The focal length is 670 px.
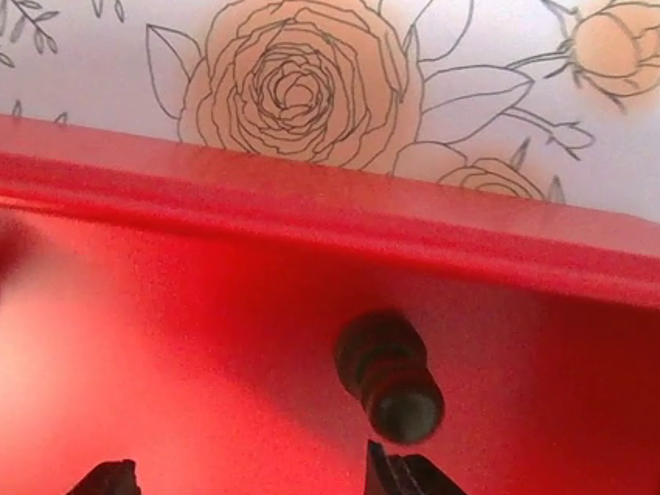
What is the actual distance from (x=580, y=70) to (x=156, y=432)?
0.10 metres

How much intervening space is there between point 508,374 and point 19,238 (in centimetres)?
9.4

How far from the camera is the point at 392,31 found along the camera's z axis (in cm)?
11.6

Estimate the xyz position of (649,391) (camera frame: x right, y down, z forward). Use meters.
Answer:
(0.061, 0.028, 0.134)

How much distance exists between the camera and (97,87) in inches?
4.37

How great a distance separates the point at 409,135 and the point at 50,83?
0.206 feet

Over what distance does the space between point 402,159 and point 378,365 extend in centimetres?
3.7

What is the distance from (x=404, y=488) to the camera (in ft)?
0.28

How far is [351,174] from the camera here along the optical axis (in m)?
0.11

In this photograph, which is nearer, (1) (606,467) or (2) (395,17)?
(2) (395,17)

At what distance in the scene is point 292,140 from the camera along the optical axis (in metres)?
0.12

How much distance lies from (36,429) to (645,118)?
126 millimetres

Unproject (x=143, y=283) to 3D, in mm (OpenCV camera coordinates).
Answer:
(-34, 6, 118)

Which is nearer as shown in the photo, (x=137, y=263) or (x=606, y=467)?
(x=137, y=263)

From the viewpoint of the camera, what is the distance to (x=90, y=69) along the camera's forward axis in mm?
110

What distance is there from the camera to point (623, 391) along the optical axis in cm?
13.4

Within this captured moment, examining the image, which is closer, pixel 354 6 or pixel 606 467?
pixel 354 6

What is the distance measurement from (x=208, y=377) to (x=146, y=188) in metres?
0.07

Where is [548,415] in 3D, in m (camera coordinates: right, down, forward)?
(0.042, 0.032, 0.133)

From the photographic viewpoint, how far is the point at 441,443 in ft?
0.43

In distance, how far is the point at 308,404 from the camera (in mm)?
127
